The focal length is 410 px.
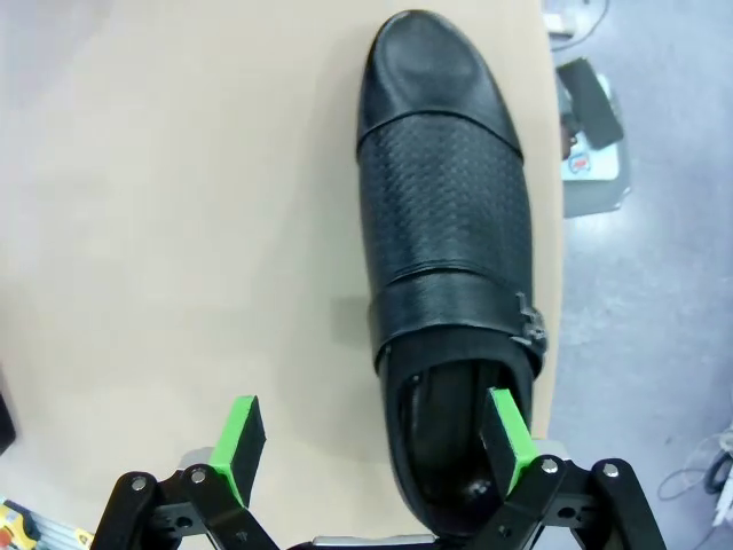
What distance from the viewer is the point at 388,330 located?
0.523 feet

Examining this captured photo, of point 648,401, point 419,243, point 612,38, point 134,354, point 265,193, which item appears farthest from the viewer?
point 648,401

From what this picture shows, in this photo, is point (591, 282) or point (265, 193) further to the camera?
point (591, 282)

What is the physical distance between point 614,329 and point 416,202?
1.26 metres

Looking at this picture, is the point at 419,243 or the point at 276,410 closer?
the point at 419,243

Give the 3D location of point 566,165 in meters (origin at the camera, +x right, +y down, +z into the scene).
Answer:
(0.342, -0.204, 0.644)

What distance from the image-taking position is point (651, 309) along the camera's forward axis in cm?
113.9

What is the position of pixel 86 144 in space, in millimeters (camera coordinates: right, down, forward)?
(-194, -95, 229)

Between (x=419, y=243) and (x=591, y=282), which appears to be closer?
(x=419, y=243)

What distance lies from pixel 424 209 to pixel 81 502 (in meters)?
0.43

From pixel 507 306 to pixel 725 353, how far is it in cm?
163.3

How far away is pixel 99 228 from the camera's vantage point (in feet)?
0.79

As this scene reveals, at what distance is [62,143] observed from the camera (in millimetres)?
229

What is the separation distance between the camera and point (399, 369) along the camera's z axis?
152mm

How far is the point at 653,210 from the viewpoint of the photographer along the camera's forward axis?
107.2 centimetres

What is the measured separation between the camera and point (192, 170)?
0.23 m

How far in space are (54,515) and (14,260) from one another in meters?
0.30

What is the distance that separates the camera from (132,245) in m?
0.24

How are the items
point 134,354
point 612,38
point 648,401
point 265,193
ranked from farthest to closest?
point 648,401
point 612,38
point 134,354
point 265,193

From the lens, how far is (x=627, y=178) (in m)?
0.66

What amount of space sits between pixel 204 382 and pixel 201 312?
1.96 inches

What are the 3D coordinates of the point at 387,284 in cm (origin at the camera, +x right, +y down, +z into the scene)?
(0.8, 0.0, 16.7)

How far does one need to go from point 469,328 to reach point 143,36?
0.865ft
